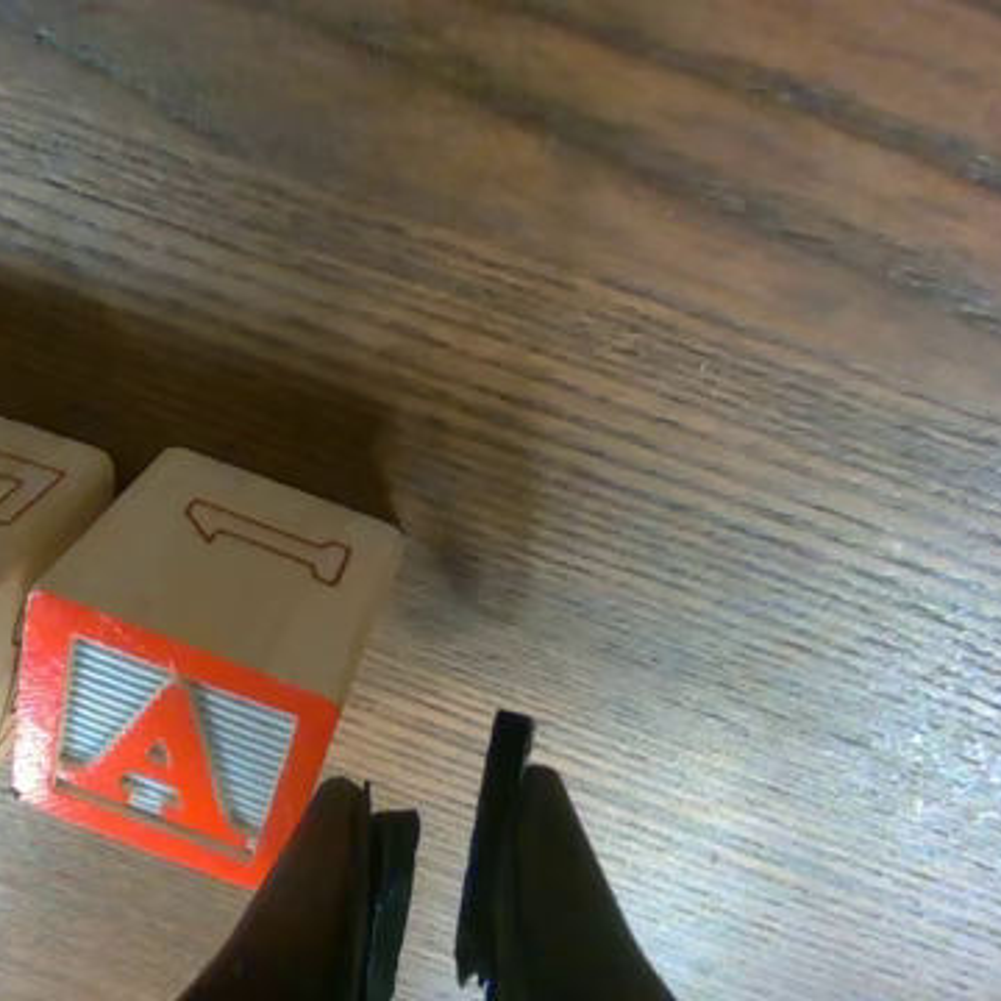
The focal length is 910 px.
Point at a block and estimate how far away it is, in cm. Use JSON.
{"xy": [201, 613], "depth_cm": 8.7}
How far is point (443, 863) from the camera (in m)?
0.131
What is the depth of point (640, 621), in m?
0.104
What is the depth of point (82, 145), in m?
0.090
